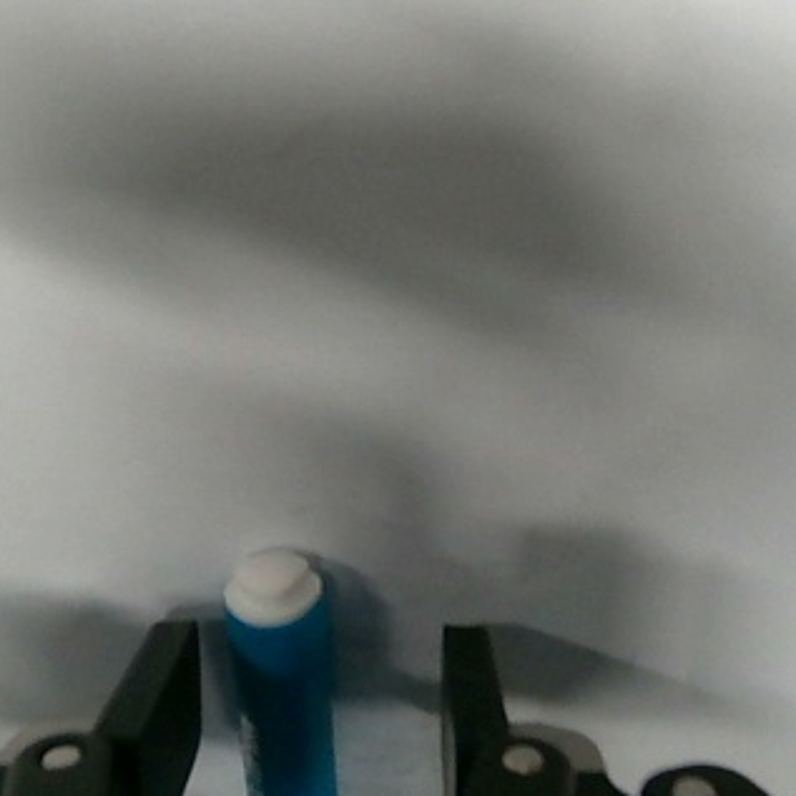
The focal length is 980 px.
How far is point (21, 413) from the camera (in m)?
0.154
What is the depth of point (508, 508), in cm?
15.5
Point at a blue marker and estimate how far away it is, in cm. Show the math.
Location: (279, 629)
Opposite edges: (245, 743), (333, 737)
Apparent size = sqrt((333 - 245)^2 + (743 - 737)^2) = 88 px
Physical size: about 1.4 cm
Depth = focal length * physical size / apparent size = 980 * 1.4 / 88 = 15.6 cm
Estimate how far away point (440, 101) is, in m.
0.137
